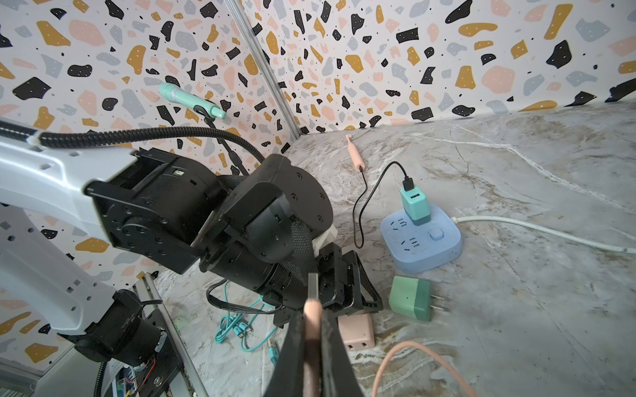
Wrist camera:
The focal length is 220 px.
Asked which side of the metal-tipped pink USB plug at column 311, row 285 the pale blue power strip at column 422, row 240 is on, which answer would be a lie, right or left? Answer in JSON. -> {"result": "left"}
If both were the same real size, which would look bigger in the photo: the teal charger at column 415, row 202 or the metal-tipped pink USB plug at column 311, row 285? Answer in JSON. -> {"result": "the metal-tipped pink USB plug"}
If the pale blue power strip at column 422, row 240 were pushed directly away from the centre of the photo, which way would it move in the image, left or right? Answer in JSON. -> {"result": "right"}
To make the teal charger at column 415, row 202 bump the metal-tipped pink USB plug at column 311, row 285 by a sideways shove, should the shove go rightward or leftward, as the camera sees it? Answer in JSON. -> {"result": "leftward"}
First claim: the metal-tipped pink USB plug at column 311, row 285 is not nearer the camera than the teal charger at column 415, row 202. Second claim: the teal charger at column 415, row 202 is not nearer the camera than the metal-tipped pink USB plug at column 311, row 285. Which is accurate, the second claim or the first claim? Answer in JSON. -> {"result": "the second claim"}
